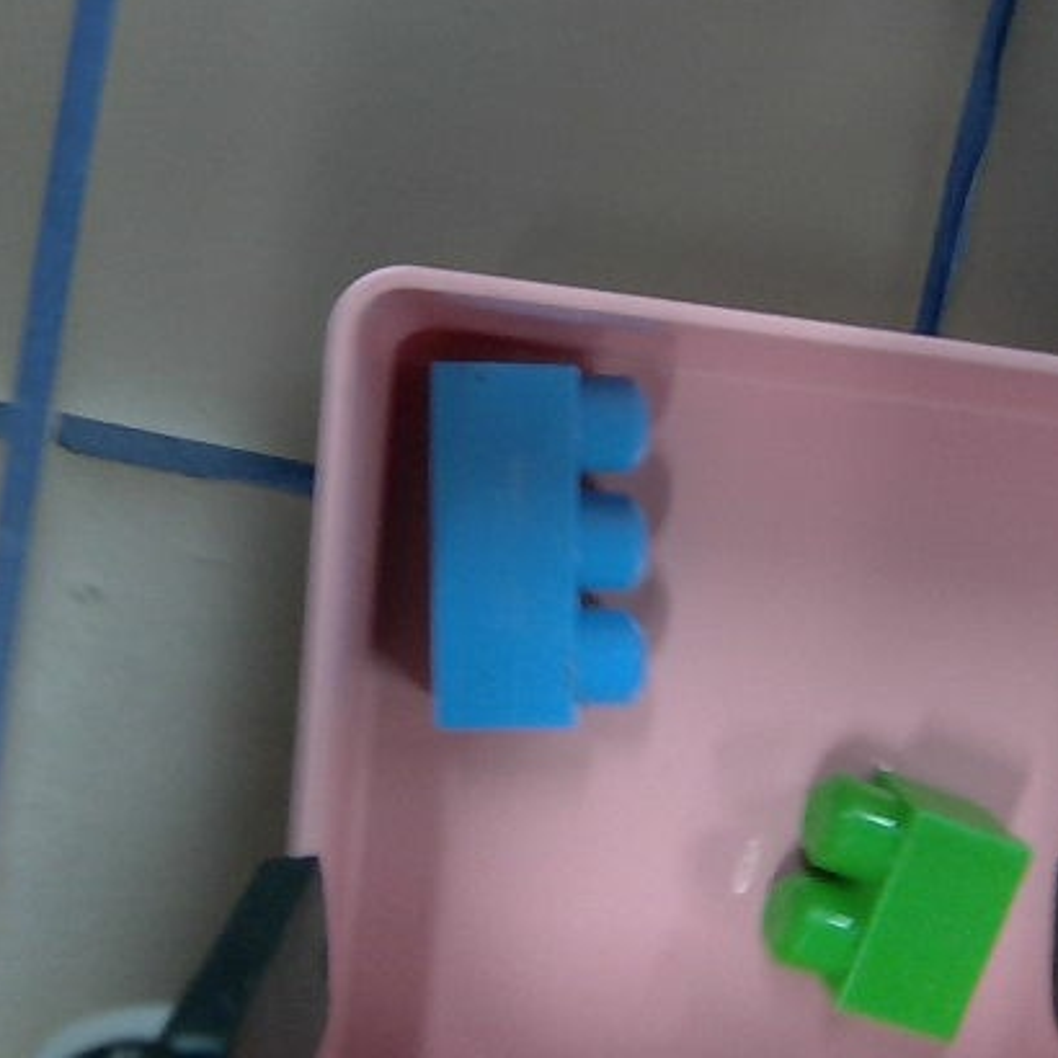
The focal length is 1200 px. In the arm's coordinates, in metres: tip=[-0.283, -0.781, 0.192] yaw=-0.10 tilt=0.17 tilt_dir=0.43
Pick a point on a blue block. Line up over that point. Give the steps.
Blue block: pixel (527, 540)
Where the gripper would land: (573, 646)
Error right in the image ≈ -0.012 m
Error up in the image ≈ 0.029 m
Image right, in the arm's axes = (cos(yaw), sin(yaw)) = (cos(-0.10), sin(-0.10)) = (0.995, -0.100)
Image up, in the arm's axes = (-sin(yaw), cos(yaw)) = (0.100, 0.995)
Move = error right × image right + error up × image up = -0.012 × (0.995, -0.100) + 0.029 × (0.100, 0.995) = (-0.009, 0.030) m
Goal = tip + move = (-0.283, -0.781) + (-0.009, 0.030) = (-0.292, -0.751) m
Distance to move = √((-0.009)² + 0.030²) = 0.031 m
Already lined up (within 0.02 m)? 0.031 ≥ 0.02, so no
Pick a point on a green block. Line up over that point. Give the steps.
Green block: pixel (899, 904)
Where the gripper would land: (573, 646)
Error right in the image ≈ 0.089 m
Error up in the image ≈ -0.075 m
Image right, in the arm's axes = (cos(yaw), sin(yaw)) = (cos(-0.10), sin(-0.10)) = (0.995, -0.100)
Image up, in the arm's axes = (-sin(yaw), cos(yaw)) = (0.100, 0.995)
Move = error right × image right + error up × image up = 0.089 × (0.995, -0.100) + (-0.075) × (0.100, 0.995) = (0.081, -0.084) m
Goal = tip + move = (-0.283, -0.781) + (0.081, -0.084) = (-0.202, -0.865) m
Distance to move = √(0.081² + (-0.084)²) = 0.117 m
Already lined up (within 0.02 m)? 0.117 ≥ 0.02, so no
